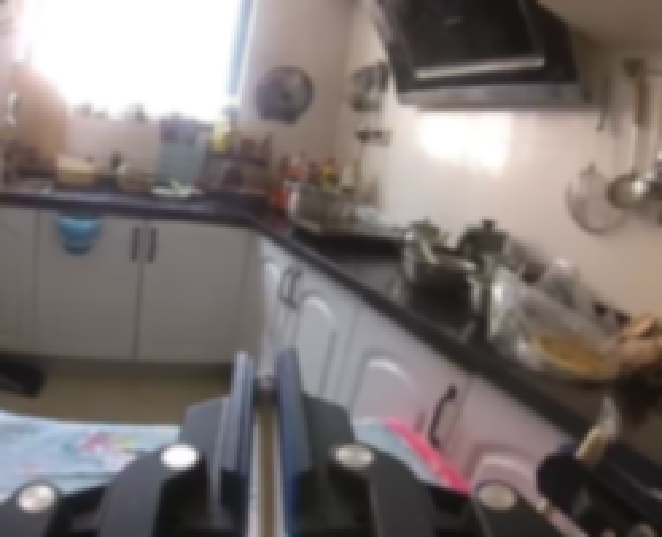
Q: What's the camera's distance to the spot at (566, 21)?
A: 94.4 centimeters
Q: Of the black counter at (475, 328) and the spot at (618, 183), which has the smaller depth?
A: the black counter at (475, 328)
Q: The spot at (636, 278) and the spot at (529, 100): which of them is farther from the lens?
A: the spot at (529, 100)
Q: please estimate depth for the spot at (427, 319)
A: 81.9 centimeters
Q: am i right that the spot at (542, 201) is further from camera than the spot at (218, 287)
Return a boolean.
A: false
